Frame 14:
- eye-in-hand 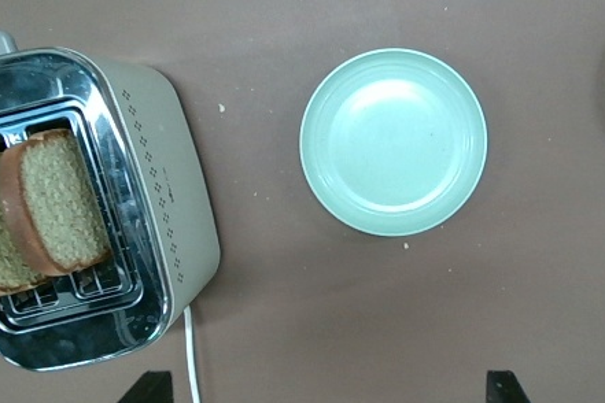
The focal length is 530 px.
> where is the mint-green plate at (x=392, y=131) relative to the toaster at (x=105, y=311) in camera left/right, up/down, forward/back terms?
23.6 centimeters right, 15.8 centimeters up, 16.0 centimeters forward
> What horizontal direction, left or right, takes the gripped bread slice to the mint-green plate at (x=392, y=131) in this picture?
Right
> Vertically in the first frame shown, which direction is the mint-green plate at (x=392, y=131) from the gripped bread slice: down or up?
Up
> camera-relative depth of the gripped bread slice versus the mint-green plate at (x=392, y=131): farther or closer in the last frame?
Closer
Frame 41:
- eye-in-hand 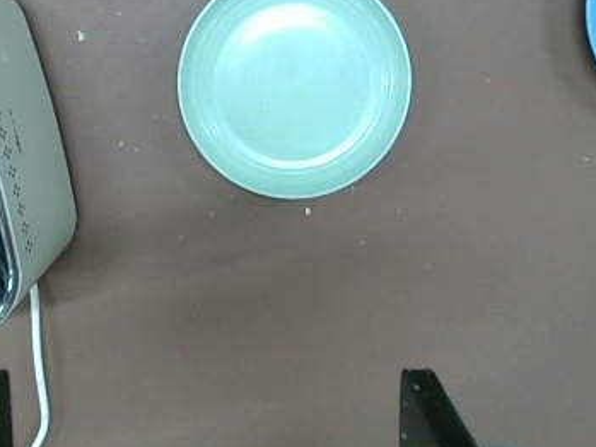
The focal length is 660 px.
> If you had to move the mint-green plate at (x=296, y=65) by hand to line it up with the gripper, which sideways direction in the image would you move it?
Left
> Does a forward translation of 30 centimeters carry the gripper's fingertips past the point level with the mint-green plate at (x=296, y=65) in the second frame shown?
No
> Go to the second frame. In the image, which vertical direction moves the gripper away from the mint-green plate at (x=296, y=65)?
Down
